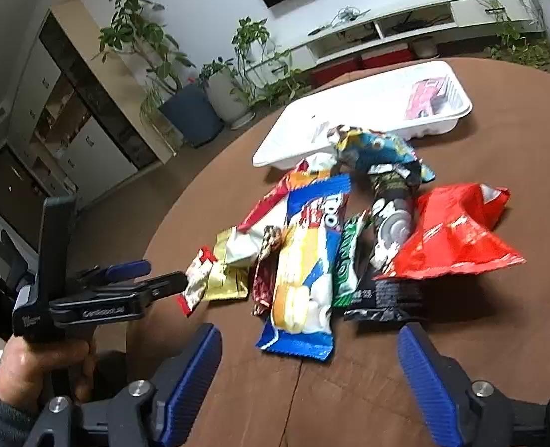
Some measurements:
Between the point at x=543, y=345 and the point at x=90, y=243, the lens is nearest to the point at x=543, y=345.
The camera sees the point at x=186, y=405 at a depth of 0.07m.
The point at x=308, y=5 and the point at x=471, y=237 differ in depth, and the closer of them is the point at x=471, y=237.
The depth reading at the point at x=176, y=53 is 2.44m.
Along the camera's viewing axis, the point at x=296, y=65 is 2.13m out.
